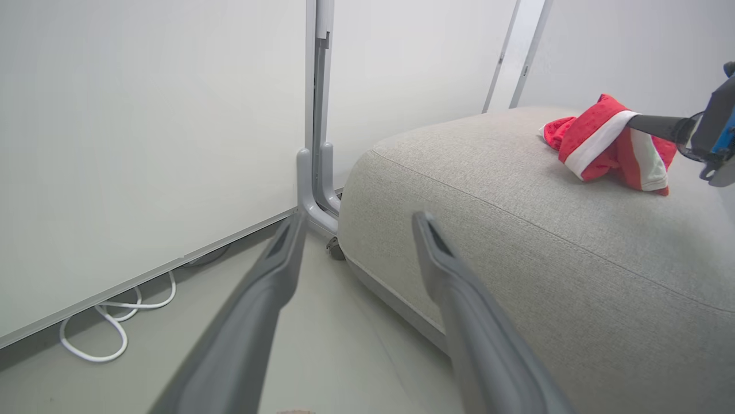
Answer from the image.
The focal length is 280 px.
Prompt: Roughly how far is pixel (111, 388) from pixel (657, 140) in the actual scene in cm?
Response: Around 88.6 cm

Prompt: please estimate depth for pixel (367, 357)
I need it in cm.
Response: Around 51.5 cm

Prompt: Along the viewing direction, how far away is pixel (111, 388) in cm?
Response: Around 41.8 cm

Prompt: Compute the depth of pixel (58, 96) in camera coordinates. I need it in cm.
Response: Around 34.1 cm

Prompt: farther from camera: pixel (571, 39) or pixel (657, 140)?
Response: Pixel (571, 39)

